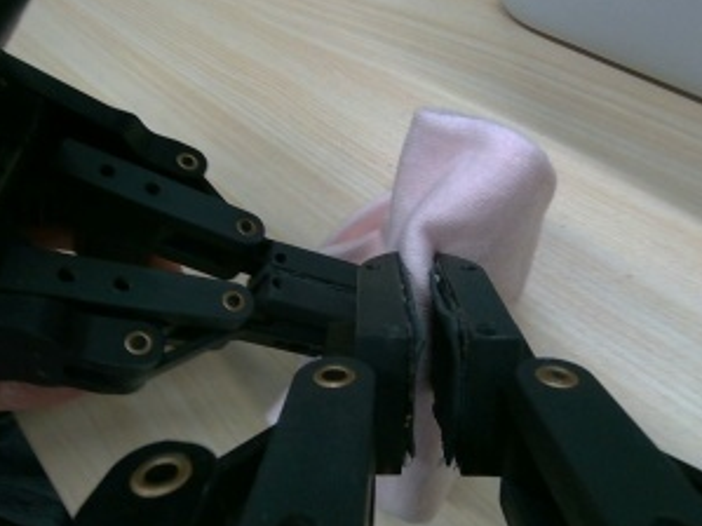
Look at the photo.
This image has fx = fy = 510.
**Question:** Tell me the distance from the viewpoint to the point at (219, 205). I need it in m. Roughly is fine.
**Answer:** Estimated at 0.13 m.

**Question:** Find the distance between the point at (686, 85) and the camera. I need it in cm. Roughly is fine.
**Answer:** It's 17 cm away.

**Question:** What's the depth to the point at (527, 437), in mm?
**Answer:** The point at (527, 437) sits about 62 mm away.

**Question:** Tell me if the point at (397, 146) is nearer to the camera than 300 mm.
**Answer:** yep

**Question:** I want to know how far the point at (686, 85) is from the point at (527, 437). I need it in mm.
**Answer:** My estimate is 168 mm.

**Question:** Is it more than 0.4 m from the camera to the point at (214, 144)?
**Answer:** nope

